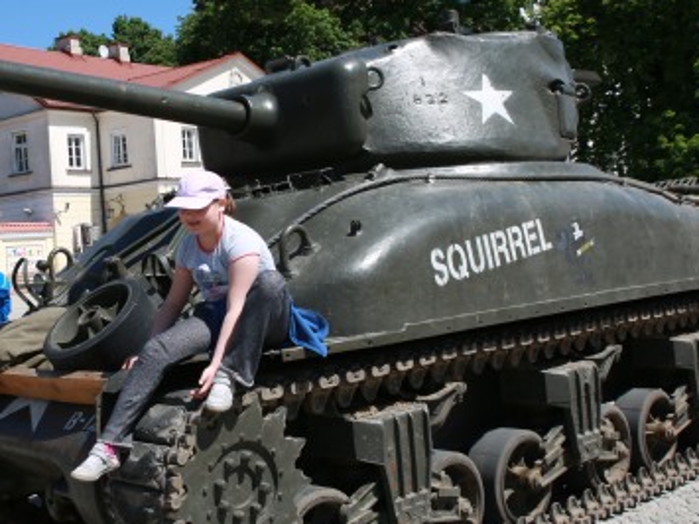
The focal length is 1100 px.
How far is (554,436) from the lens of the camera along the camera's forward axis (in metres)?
6.49

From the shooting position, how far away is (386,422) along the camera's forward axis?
5213 millimetres

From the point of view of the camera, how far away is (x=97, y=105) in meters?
5.47

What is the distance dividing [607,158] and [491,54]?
32252mm

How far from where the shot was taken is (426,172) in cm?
629

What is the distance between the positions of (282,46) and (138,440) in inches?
1339

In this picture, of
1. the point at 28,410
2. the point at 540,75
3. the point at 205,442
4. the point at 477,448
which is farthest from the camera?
the point at 540,75

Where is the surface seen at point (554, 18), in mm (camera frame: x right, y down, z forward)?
(7004, -8349, 38199)

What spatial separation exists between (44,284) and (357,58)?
7.78 feet

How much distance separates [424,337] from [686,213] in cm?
327

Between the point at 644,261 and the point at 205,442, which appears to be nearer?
the point at 205,442

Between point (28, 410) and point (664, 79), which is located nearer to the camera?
point (28, 410)

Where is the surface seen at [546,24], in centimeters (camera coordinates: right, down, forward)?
(676, -817, 3831)

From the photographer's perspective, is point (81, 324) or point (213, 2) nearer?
point (81, 324)

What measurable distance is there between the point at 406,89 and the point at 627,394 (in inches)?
102

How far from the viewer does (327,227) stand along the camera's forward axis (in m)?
5.52

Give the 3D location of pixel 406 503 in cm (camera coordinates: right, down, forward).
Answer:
(27, 116, 531)

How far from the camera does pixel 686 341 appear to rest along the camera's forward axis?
7.75 meters

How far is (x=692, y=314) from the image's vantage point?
7944 mm

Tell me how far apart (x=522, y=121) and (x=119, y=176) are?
35129 millimetres

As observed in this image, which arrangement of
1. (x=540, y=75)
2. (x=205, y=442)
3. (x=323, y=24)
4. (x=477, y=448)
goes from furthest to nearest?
(x=323, y=24) → (x=540, y=75) → (x=477, y=448) → (x=205, y=442)

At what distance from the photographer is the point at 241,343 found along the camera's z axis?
453 centimetres

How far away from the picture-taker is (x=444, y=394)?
18.7ft
